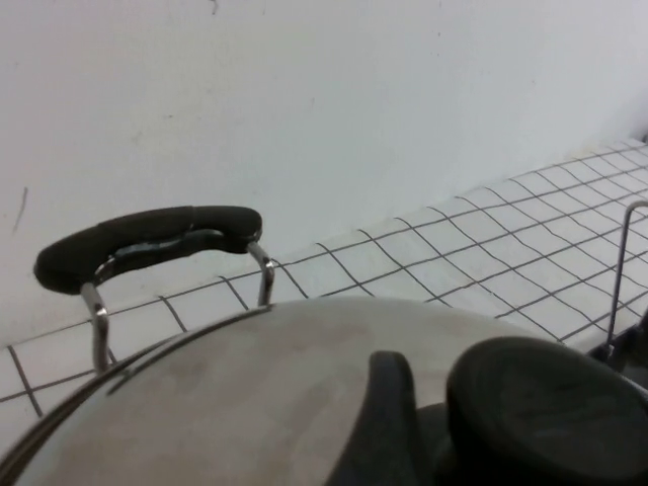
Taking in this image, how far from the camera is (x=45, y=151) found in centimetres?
38.0

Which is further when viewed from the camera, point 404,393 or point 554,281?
point 554,281

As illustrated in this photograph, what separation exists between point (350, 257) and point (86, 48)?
32.0 cm

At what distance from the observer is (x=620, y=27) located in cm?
75.6

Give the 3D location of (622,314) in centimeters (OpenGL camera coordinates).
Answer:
(28.8, -6.0, -58.9)

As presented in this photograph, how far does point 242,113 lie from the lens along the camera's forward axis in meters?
0.46

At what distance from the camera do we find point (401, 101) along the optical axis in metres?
0.57

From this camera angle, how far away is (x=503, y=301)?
0.58 meters

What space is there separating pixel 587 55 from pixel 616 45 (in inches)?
2.42

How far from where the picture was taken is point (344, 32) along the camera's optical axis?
1.586 ft

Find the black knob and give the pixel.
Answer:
[543, 409]

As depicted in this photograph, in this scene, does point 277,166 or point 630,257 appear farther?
point 630,257

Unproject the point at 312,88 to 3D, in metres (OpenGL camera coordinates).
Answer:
(-0.006, 0.131, -0.493)

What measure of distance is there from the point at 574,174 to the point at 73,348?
723 mm

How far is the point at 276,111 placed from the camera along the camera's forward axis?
482mm

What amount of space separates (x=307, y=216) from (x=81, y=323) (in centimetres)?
22.1

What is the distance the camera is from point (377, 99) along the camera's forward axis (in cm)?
55.2

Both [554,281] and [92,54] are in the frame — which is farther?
[554,281]
